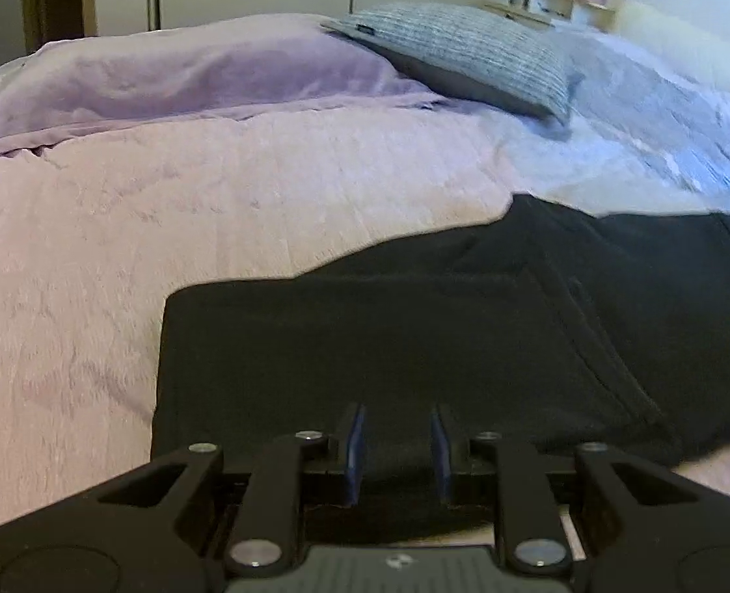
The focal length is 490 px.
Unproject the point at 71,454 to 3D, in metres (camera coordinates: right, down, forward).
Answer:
(-0.154, 0.081, 0.211)

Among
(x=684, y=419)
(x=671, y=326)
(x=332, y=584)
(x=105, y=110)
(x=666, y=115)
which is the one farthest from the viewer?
(x=666, y=115)

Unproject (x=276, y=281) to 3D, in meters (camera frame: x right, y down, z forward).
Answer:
(-0.057, -0.010, 0.308)

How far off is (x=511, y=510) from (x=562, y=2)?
7.418 feet

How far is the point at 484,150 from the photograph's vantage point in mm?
627

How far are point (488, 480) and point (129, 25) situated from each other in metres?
2.34

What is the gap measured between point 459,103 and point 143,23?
70.38 inches

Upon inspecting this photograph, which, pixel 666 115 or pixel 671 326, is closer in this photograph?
pixel 671 326

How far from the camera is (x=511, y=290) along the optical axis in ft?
1.03

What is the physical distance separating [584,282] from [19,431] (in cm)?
37.6

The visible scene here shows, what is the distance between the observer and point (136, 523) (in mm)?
64

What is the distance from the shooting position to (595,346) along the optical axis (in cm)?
27.7

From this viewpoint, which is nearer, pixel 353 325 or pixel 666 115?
pixel 353 325

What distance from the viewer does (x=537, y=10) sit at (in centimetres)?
187.6

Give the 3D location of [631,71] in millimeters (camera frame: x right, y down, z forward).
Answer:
(594, -513, 899)

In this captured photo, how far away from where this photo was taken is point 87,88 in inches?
22.81

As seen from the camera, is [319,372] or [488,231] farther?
[488,231]

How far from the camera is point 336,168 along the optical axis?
1.769 feet

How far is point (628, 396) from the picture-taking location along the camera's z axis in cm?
24.8

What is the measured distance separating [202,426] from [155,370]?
0.07 m

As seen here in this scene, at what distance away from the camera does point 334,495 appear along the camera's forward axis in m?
0.10

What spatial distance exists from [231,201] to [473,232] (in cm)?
24.7

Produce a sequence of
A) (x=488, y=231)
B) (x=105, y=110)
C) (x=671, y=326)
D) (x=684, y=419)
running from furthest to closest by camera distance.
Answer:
1. (x=105, y=110)
2. (x=488, y=231)
3. (x=671, y=326)
4. (x=684, y=419)
